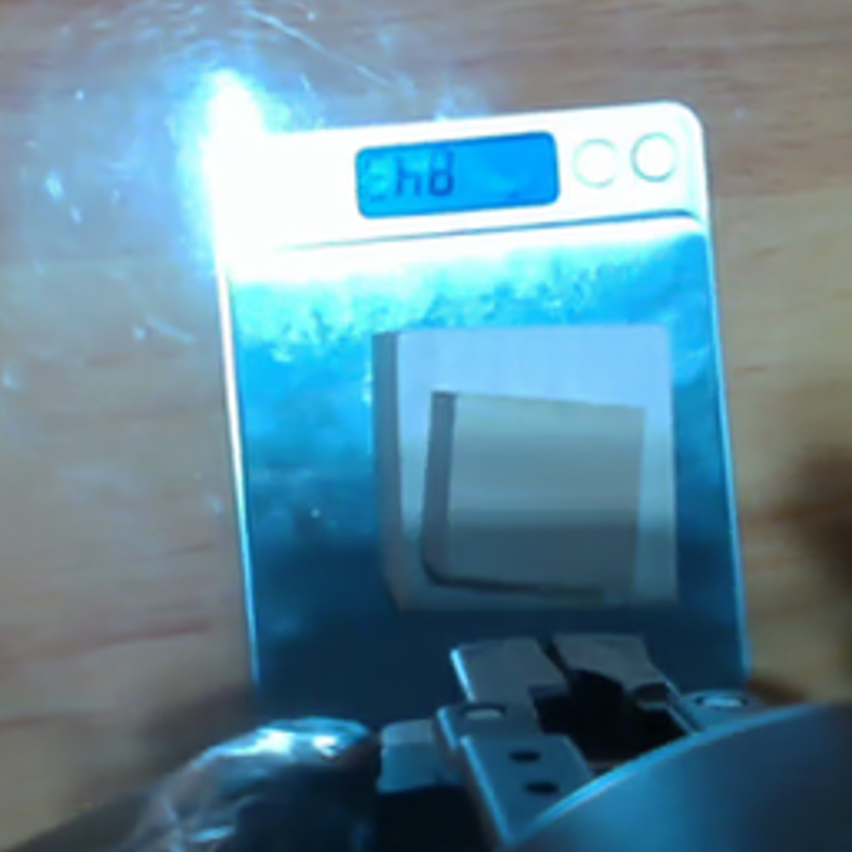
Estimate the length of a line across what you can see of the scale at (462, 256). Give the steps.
Real size ≈ 10.3 cm
Opposite edges: (232, 436), (721, 394)
Size in the image = sqrt((721 - 232)^2 + (436 - 394)^2) = 491 px
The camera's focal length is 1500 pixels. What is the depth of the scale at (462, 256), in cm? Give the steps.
Depth = focal length * real size / size in the image = 1500 * 10.3 / 491 = 31.5 cm
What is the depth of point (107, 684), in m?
0.327
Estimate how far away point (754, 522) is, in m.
0.330
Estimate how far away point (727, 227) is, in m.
0.331
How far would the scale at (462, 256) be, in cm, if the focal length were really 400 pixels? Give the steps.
Depth = focal length * real size / size in the image = 400 * 10.3 / 491 = 8.4 cm
